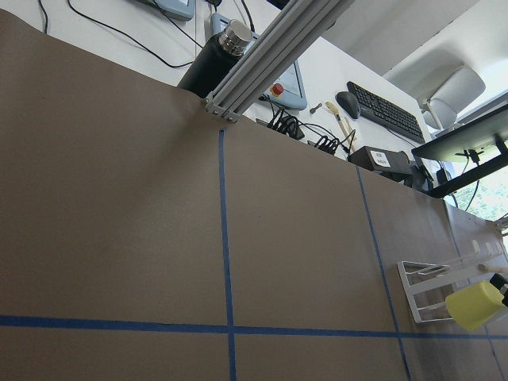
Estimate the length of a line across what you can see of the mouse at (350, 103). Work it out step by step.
Physical size ≈ 10.2 cm
Endpoints: (339, 92), (360, 114)
Size in the image = √((360 − 339)² + (114 − 92)²) = 30 px
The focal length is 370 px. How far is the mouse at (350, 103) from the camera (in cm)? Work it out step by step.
Distance = focal length × physical size ÷ size in the image = 370 × 10.2 ÷ 30 = 125.8 cm
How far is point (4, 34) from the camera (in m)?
0.488
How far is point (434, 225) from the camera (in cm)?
103.7
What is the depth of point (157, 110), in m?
0.596
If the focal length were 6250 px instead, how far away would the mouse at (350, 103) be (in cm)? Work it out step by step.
Distance = focal length × physical size ÷ size in the image = 6250 × 10.2 ÷ 30 = 2125.0 cm
